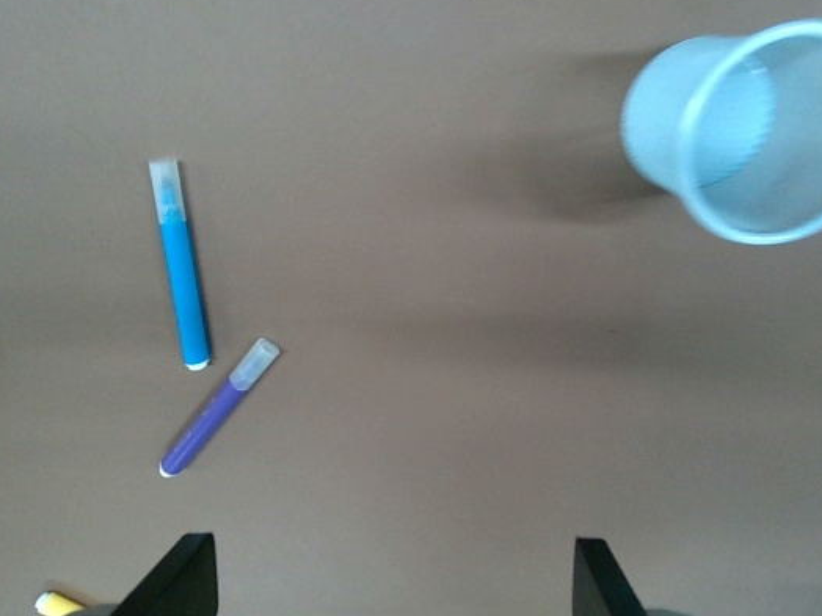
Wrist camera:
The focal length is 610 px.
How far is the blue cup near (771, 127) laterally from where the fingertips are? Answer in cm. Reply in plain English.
19.3 cm right, more or less.

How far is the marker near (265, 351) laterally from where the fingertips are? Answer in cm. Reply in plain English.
10.1 cm left, more or less.

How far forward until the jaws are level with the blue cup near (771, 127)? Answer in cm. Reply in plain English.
That'd be 18.4 cm.

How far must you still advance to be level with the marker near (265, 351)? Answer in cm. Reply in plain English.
It's 23.3 cm.

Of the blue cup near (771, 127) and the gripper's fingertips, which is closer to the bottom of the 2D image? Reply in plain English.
The gripper's fingertips are nearer the bottom of the 2D image than the blue cup near (771, 127).

